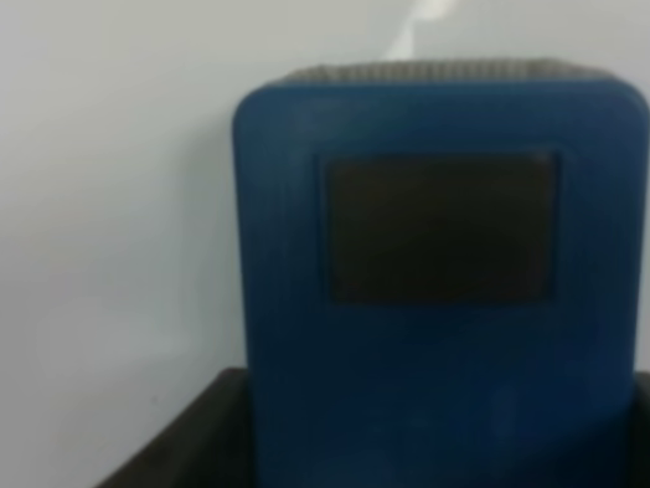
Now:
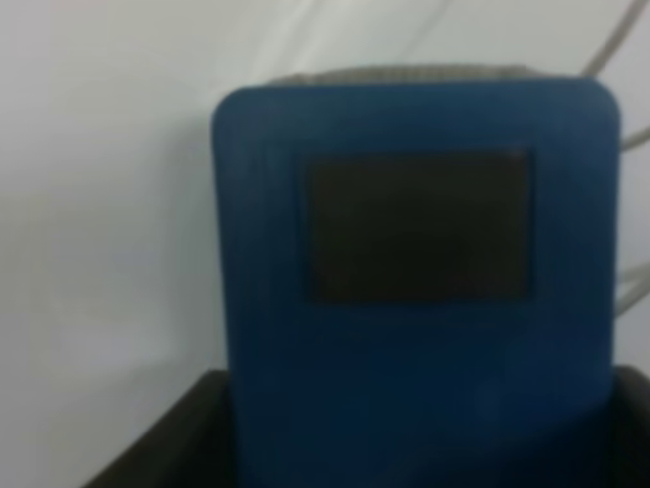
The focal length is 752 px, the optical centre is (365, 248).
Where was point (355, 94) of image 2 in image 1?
moved
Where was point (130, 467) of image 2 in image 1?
on the gripper
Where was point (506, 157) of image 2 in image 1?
moved
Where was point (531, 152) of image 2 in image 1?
moved
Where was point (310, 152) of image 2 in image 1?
moved
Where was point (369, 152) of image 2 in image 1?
moved
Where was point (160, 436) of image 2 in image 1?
on the gripper
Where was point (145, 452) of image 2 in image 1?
on the gripper
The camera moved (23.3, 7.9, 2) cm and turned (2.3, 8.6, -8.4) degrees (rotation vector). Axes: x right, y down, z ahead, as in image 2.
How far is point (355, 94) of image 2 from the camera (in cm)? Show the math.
Match in image 1: it moved, so can't triangulate
Estimated depth ≈ 9.0 cm
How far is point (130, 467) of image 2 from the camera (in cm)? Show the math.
Match in image 1: it moves with the camera, so can't triangulate
Estimated depth ≈ 8.4 cm
